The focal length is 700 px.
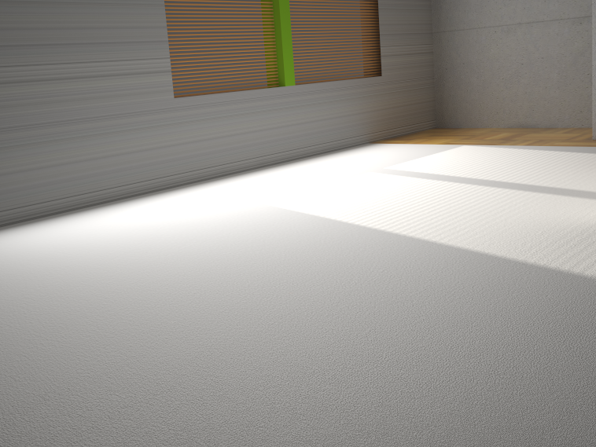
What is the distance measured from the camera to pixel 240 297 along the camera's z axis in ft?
8.46

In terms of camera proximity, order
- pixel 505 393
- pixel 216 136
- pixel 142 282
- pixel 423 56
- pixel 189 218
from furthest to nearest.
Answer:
pixel 423 56, pixel 216 136, pixel 189 218, pixel 142 282, pixel 505 393

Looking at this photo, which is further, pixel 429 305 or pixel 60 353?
pixel 429 305

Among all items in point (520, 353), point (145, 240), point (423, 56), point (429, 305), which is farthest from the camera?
point (423, 56)

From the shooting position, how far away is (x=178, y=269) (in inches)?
118

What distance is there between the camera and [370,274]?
274 centimetres

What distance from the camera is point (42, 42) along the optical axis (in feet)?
14.0

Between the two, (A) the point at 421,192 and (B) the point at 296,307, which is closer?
(B) the point at 296,307

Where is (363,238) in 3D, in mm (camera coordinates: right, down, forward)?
(309, 69, 3305)

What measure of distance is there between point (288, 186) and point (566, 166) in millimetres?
1928

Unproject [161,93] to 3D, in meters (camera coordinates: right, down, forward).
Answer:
(-1.00, -0.96, 5.04)

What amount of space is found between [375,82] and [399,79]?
0.45 m

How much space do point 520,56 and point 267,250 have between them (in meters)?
5.16

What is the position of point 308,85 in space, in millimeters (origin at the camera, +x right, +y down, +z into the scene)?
(97, -1265, 6304)

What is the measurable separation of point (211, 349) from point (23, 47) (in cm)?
292

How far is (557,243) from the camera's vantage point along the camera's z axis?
2997mm

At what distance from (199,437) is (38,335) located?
0.97m

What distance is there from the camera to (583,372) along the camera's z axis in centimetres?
181

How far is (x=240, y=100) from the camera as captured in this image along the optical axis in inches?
223

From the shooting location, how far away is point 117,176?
4.81 meters

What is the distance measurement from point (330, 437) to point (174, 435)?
362mm

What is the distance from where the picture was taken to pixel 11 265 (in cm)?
328

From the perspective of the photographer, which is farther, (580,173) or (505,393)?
(580,173)
